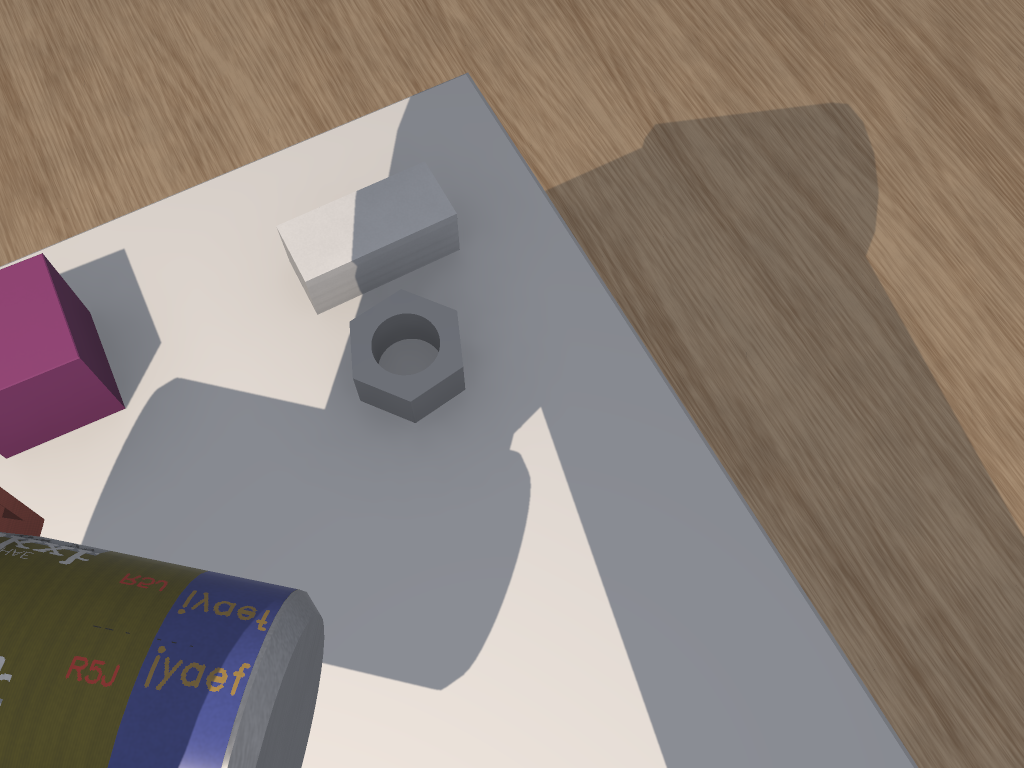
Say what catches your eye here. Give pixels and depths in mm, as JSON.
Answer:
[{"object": "nut", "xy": [397, 327], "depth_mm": 372}]

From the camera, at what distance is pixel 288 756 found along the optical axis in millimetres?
211

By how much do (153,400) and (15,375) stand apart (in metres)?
0.054

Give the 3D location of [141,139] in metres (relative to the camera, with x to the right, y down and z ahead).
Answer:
(-0.490, -0.323, 1.350)

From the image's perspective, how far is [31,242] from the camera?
1285mm

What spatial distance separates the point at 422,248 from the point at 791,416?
89.2 cm

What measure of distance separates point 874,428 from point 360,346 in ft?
3.146

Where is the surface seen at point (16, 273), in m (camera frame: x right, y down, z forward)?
(-0.167, -0.037, 0.343)

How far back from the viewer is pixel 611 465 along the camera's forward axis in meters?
0.363

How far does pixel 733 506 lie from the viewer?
1.171ft

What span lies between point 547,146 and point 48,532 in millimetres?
1080

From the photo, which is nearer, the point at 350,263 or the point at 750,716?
the point at 750,716

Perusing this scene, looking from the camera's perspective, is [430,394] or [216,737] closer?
[216,737]

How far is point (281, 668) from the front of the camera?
18.7 cm

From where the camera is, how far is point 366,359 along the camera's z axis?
357 millimetres

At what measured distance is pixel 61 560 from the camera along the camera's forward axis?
0.198 m

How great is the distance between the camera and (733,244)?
4.227 ft

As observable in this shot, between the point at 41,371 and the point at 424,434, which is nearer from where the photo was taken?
the point at 41,371
